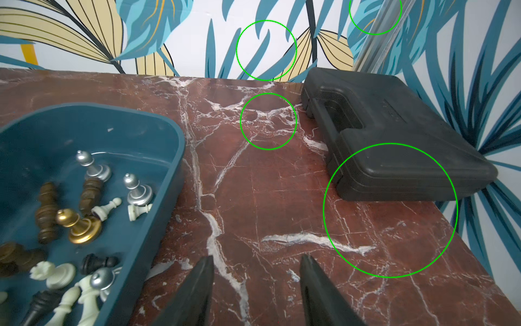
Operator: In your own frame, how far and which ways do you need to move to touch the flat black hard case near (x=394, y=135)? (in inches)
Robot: Right: 6.9 inches, up: 0.4 inches, forward: 6.4 inches.
